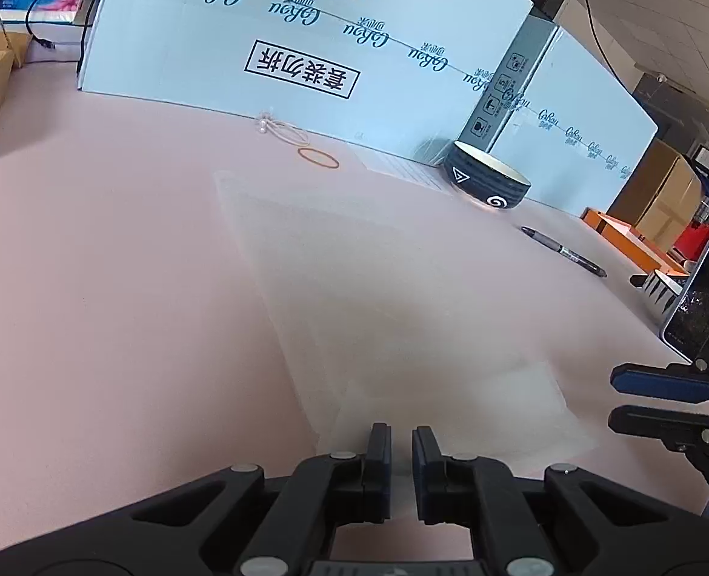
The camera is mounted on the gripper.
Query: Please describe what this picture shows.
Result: The picture shows a black gripper over a pale pink surface on which lie a thin translucent sheet or bag, a dark patterned bowl, a pen and rubber bands, with light blue boxes standing behind them.
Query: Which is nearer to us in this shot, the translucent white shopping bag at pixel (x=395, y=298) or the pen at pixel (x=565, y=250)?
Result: translucent white shopping bag
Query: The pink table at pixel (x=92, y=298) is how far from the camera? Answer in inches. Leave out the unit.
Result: 6.7
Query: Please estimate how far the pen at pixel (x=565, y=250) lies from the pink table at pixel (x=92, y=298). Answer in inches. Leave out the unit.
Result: 20.7
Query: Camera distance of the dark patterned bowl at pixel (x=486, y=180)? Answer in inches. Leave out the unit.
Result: 20.2
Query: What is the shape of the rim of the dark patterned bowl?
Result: Round
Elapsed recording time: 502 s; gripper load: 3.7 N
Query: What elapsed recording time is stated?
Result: 502 s
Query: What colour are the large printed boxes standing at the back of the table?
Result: The boxes are light blue.
